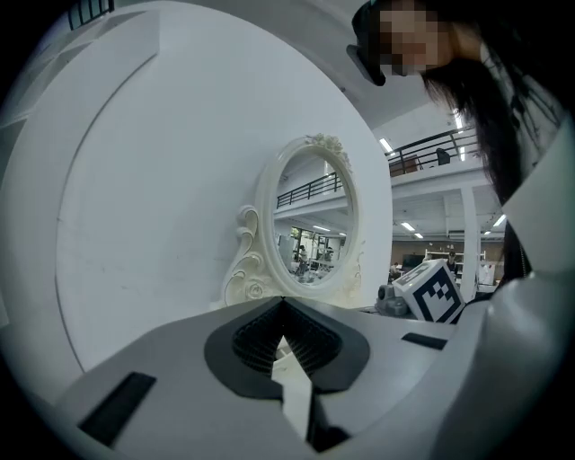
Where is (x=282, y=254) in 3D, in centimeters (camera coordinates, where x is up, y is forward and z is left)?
(-8.0, 43.6, 1.4)

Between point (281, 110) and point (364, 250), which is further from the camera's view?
point (364, 250)

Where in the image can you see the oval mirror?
[314, 221]

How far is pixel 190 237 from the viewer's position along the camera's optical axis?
0.336 m

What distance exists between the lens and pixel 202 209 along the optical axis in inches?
13.89

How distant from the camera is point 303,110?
0.539 m

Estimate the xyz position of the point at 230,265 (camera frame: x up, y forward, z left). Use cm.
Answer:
(-10.7, 38.7, 17.1)

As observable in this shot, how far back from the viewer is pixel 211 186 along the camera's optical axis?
0.365m

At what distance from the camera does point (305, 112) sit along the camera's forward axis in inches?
21.48

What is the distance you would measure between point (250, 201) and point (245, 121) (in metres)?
0.313

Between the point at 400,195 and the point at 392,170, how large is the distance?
33.33 inches

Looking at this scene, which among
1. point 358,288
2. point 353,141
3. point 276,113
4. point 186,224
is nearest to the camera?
point 186,224

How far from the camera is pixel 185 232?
32.9 centimetres

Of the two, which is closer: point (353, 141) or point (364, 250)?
point (364, 250)

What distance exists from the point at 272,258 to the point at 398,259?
794.3 centimetres

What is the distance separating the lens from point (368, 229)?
735 millimetres

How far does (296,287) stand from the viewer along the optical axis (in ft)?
1.423

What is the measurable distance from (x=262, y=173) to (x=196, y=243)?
0.966 feet
